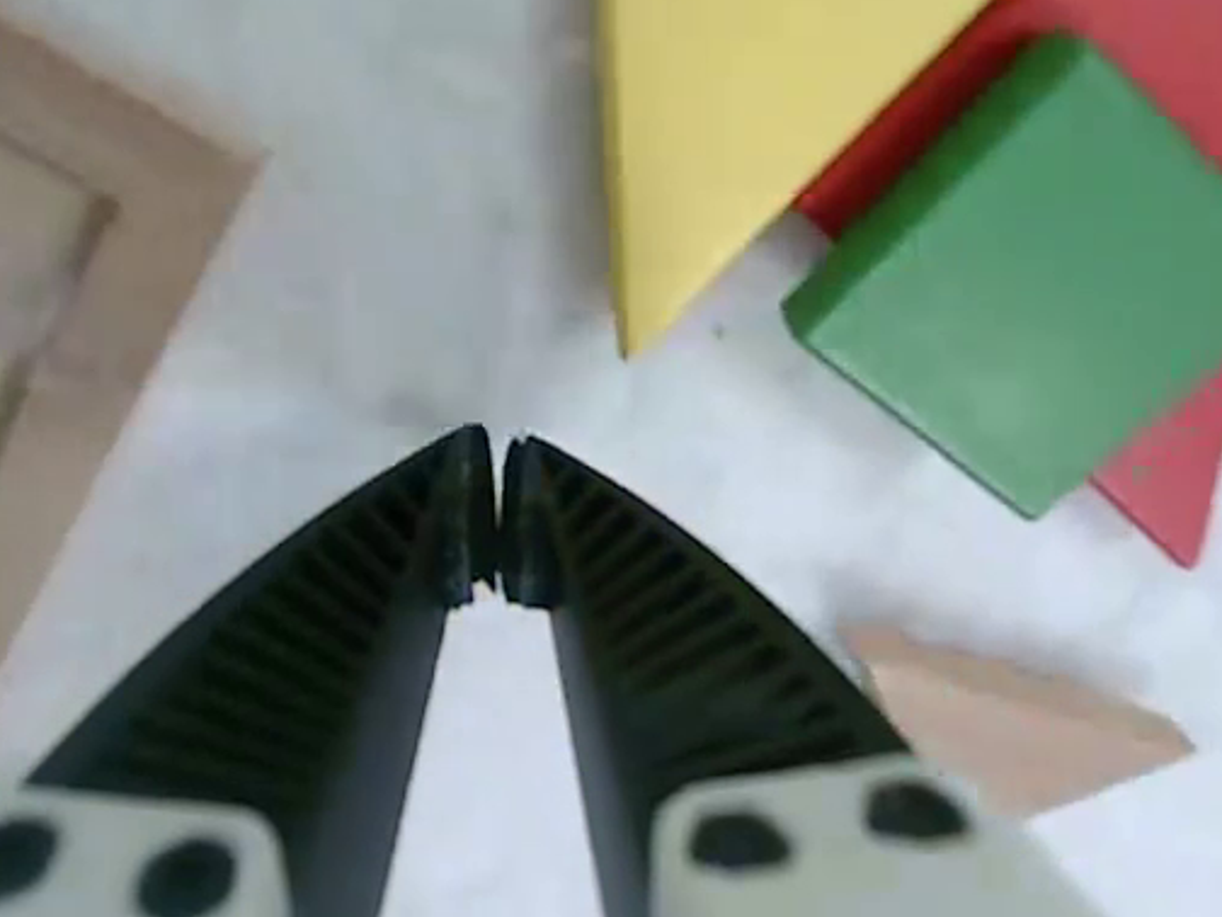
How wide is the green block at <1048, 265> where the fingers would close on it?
1.7 in
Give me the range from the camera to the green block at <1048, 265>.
4.8 in
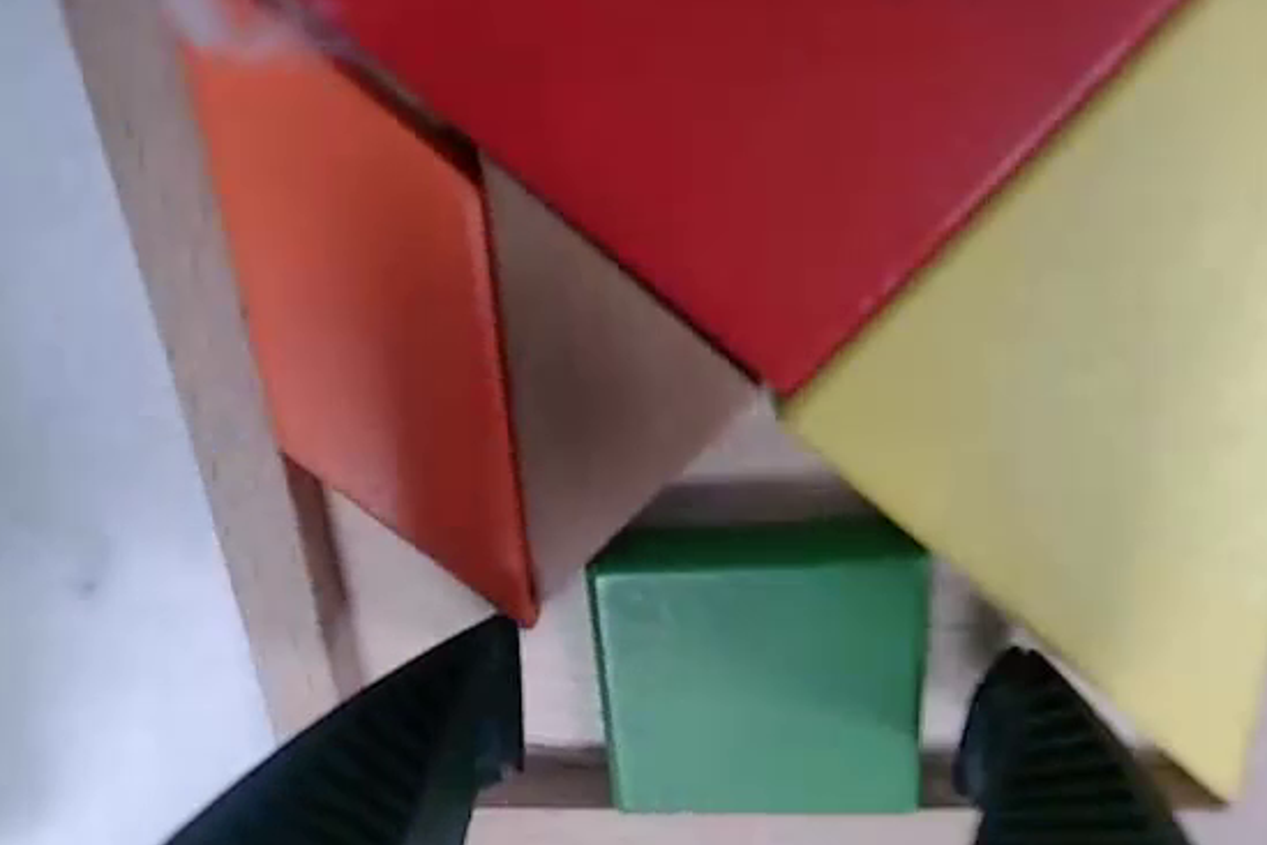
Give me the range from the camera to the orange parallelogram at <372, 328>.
4.4 in
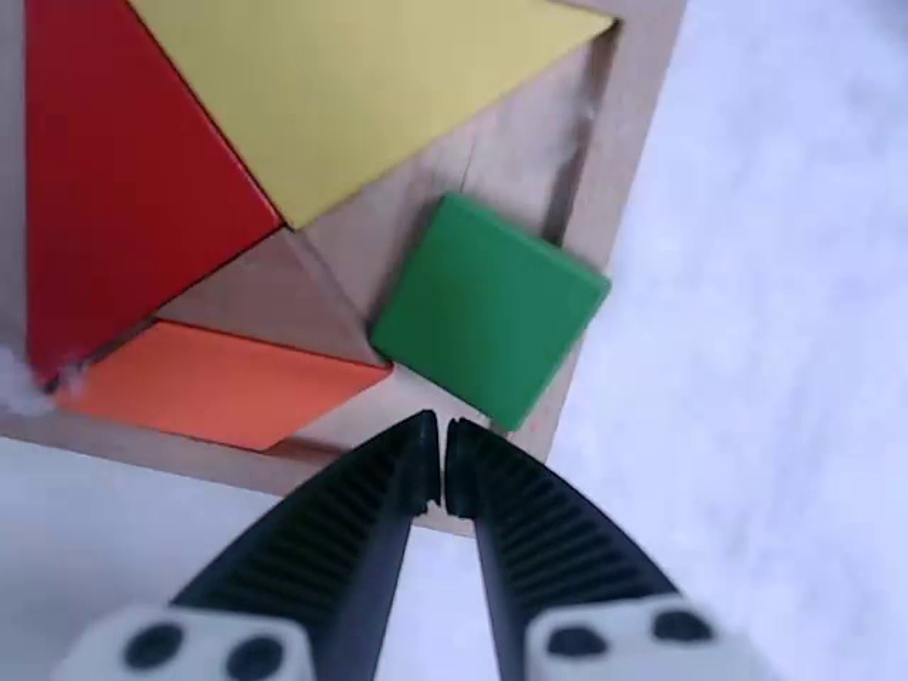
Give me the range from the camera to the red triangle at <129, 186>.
5.0 in
